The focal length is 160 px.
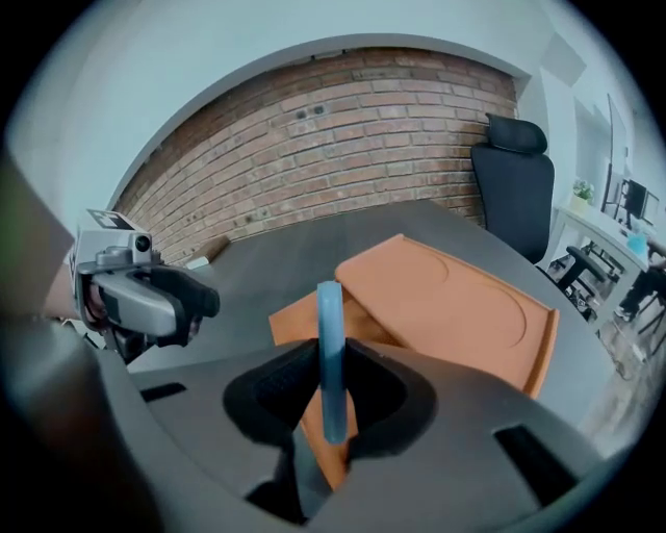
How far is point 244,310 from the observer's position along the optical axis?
1.002 ft

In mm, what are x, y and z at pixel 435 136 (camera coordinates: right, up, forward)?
(428, 527, 471)

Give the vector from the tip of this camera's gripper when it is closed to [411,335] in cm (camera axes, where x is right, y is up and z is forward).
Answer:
(7.9, -1.2, 1.9)

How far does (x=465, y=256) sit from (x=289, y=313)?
359 millimetres

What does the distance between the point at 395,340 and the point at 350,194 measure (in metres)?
0.627

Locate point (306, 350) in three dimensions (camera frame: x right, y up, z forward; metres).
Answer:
(-0.016, -0.053, 0.088)

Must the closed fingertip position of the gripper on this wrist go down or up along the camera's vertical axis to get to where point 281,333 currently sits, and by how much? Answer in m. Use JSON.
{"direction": "down", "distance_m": 0.034}

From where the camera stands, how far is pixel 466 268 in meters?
0.162

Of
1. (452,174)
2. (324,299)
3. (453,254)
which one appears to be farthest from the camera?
(452,174)

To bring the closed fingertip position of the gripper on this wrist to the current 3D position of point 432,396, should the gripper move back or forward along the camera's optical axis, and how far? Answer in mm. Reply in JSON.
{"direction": "back", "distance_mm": 67}

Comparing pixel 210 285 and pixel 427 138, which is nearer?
pixel 210 285

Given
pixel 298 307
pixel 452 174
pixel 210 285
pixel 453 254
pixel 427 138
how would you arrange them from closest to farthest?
1. pixel 298 307
2. pixel 453 254
3. pixel 210 285
4. pixel 427 138
5. pixel 452 174

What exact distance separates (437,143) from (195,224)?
4.219 feet

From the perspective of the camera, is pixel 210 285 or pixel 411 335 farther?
pixel 210 285

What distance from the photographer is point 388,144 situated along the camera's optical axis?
514 millimetres

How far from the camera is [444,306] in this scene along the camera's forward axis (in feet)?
0.446

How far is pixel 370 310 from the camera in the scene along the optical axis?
0.161 meters

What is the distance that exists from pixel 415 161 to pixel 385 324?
693mm

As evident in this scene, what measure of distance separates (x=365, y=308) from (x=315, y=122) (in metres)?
0.679

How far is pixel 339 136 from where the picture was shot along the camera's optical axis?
1.674 ft

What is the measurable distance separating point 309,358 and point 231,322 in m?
0.284

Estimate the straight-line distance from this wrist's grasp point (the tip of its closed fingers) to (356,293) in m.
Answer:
0.088

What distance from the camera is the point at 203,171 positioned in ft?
1.854

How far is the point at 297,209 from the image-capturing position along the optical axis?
2.236 ft

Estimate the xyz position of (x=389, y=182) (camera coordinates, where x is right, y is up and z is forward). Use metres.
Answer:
(0.244, 0.344, 0.598)

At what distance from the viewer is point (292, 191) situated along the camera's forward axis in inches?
25.04

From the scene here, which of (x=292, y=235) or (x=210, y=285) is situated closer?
(x=210, y=285)
